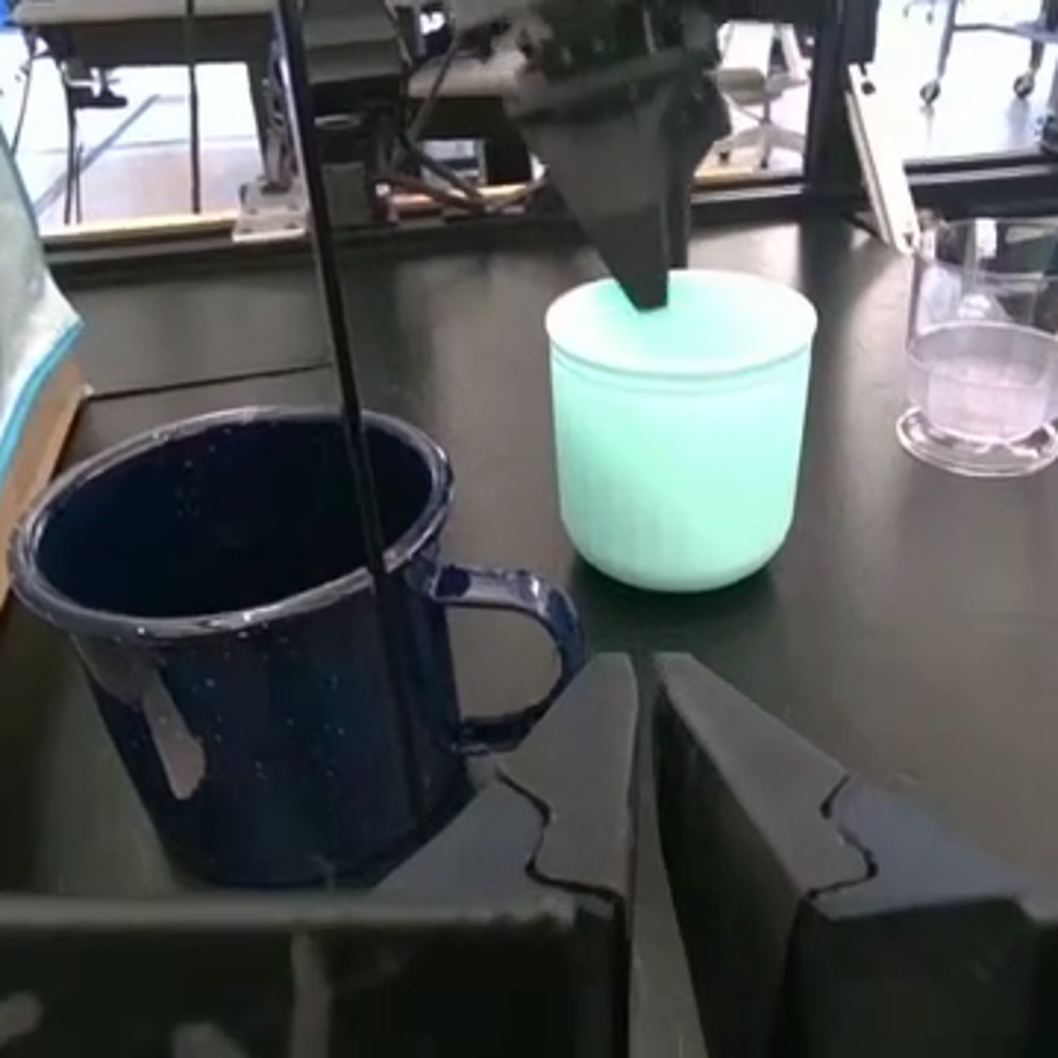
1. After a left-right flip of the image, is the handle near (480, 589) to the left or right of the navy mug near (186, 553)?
Left
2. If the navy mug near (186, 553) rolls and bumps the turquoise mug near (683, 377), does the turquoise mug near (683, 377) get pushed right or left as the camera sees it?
Right
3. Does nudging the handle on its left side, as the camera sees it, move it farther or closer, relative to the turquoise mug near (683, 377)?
Closer
